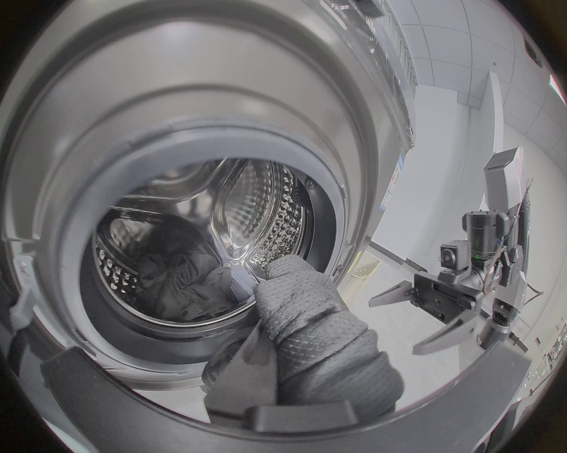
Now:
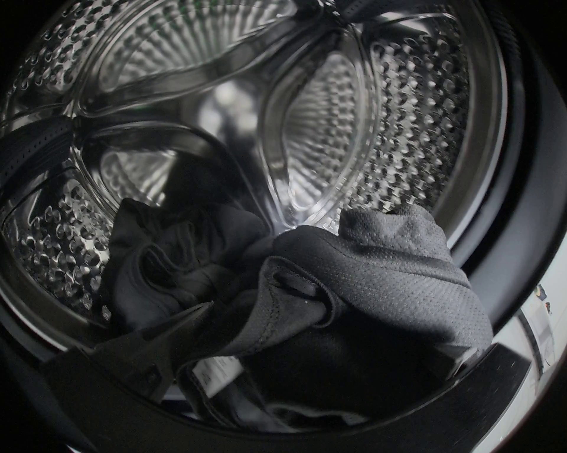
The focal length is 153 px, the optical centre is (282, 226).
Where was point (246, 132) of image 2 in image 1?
[202, 216]
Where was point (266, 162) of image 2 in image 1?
[213, 229]
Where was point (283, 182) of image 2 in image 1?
[226, 234]
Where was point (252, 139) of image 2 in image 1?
[205, 219]
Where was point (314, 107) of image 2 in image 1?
[238, 195]
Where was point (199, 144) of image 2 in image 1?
[178, 222]
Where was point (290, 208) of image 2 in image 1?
[231, 247]
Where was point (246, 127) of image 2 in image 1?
[202, 214]
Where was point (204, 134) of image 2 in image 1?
[181, 217]
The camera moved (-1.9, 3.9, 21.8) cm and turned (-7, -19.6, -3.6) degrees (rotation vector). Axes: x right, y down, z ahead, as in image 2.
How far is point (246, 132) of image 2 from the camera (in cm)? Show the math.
In image 1: (202, 216)
Lens distortion: too large to triangulate
Depth by eye ≈ 16.8 cm
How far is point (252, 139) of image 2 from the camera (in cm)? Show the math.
In image 1: (205, 219)
Lens distortion: too large to triangulate
Depth by eye ≈ 17.5 cm
